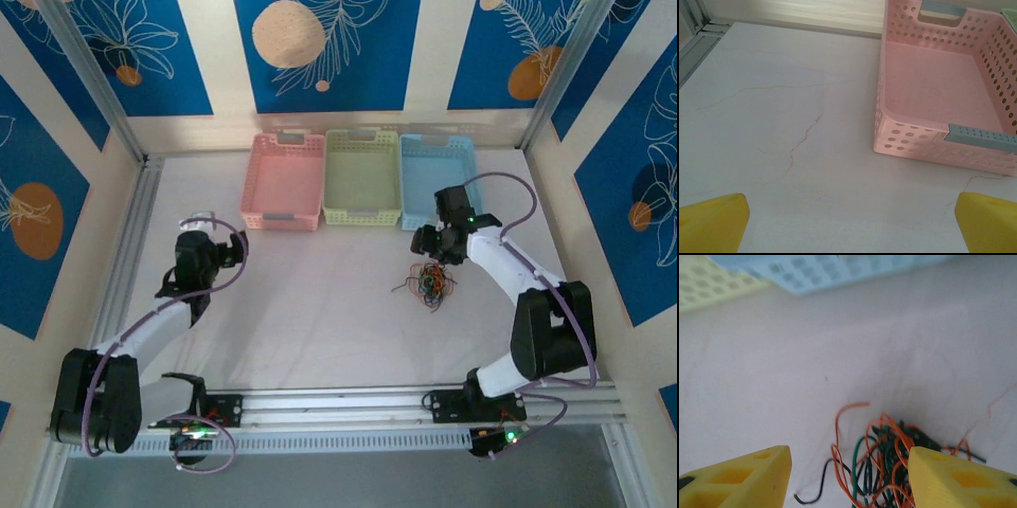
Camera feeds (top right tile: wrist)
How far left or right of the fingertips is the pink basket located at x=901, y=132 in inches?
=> right 2.0 inches
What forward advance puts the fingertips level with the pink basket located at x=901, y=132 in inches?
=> approx. 4.7 inches
